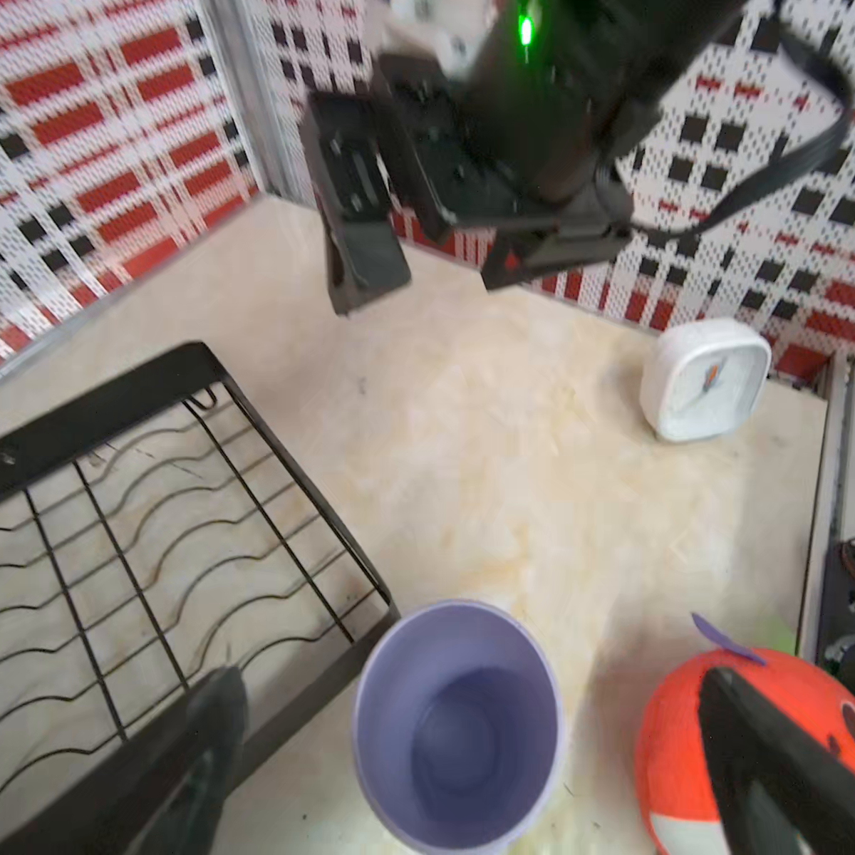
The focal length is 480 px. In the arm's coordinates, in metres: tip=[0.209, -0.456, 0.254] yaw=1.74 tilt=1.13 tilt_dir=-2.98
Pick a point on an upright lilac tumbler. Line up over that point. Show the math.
Upright lilac tumbler: pixel (457, 733)
Going straight down, the gripper lands at: (466, 781)
Gap right in the image ~ -0.005 m
Gap up in the image ~ 0.023 m
Image right, in the arm's axes = (cos(yaw), sin(yaw)) = (cos(1.74), sin(1.74)) = (-0.168, 0.986)
Image up, in the arm's axes = (-sin(yaw), cos(yaw)) = (-0.986, -0.168)
Move = gap right * image right + gap up * image up = -0.005 * (-0.168, 0.986) + 0.023 * (-0.986, -0.168) = (-0.022, -0.009) m
Goal = tip + move = (0.209, -0.456) + (-0.022, -0.009) = (0.187, -0.465) m
Length of the move = sqrt((-0.022)**2 + (-0.009)**2) = 0.024 m
Already lined up (within 0.02 m)? 0.024 >= 0.02, so no
